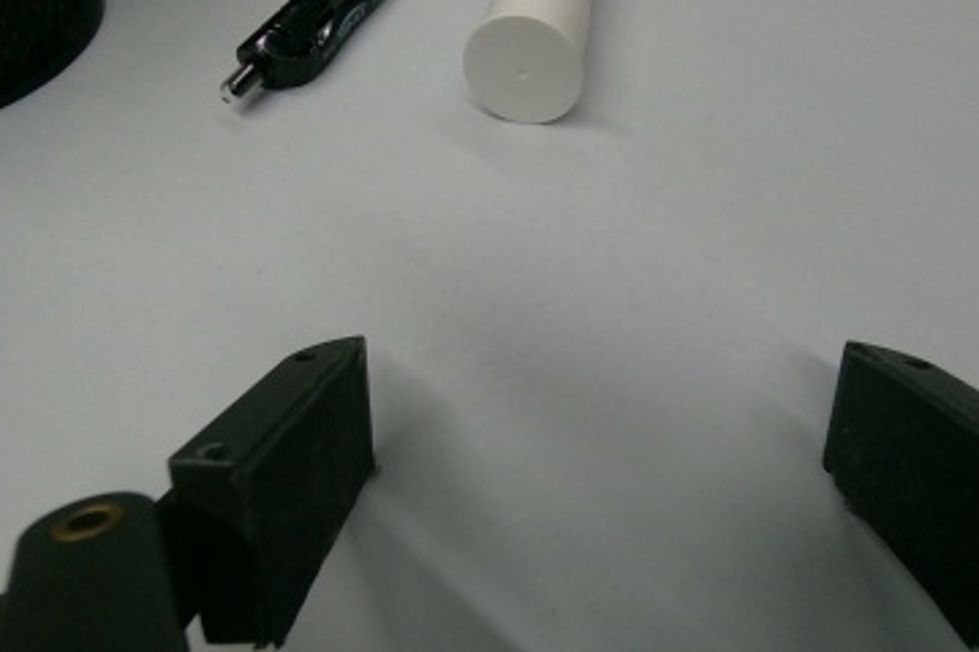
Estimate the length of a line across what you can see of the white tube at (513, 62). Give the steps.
Actual size: about 2.6 cm
Endpoints: (463, 62), (583, 62)
Size in the image = 583 - 463 = 120 px
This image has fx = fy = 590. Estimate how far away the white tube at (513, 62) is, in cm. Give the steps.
Depth = focal length * actual size / size in the image = 590 * 2.6 / 120 = 12.8 cm
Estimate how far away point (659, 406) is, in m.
0.10
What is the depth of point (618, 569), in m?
0.08
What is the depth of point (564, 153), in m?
0.14
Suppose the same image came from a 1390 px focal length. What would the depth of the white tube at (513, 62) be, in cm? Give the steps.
Depth = focal length * actual size / size in the image = 1390 * 2.6 / 120 = 30.1 cm
